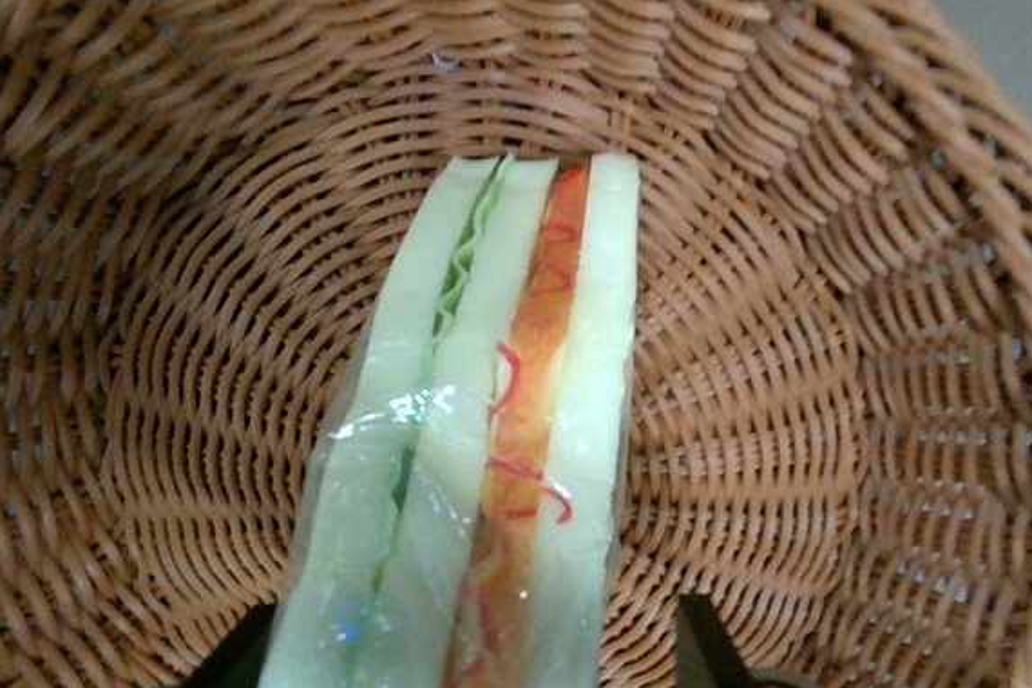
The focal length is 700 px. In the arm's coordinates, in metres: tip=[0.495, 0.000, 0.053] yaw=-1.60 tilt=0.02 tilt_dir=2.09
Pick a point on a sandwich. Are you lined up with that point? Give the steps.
Sandwich: at (487, 482)
Going straight down, the gripper lands at: (541, 545)
Offset right in the picture ≈ -0.002 m
Offset up in the picture ≈ 0.044 m
Picture right, in the arm's axes = (cos(yaw), sin(yaw)) = (cos(-1.60), sin(-1.60)) = (-0.029, -1.000)
Picture up, in the arm's axes = (-sin(yaw), cos(yaw)) = (1.000, -0.029)
Move = offset right × picture right + offset up × picture up = -0.002 × (-0.029, -1.000) + 0.044 × (1.000, -0.029) = (0.044, 0.001) m
New position = tip + move = (0.495, 0.000) + (0.044, 0.001) = (0.539, 0.001) m
Distance to move = √(0.044² + 0.001²) = 0.044 m
Lined up (within 0.02 m)? 0.044 ≥ 0.02, so no
